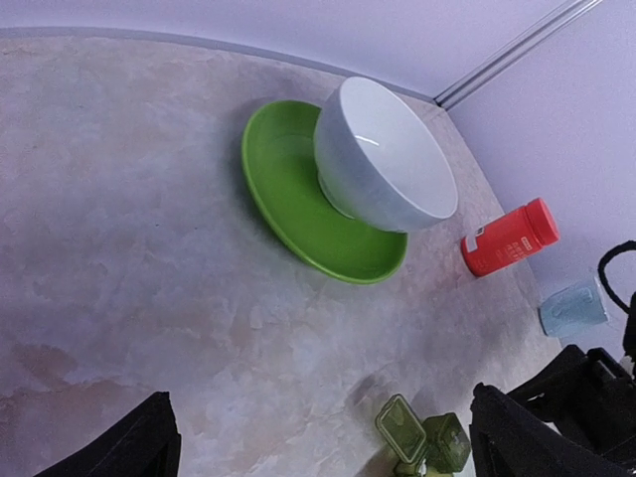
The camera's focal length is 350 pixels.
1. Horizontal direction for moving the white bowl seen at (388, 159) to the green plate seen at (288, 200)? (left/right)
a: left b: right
a: left
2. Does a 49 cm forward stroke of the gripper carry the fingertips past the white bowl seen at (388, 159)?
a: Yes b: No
a: Yes
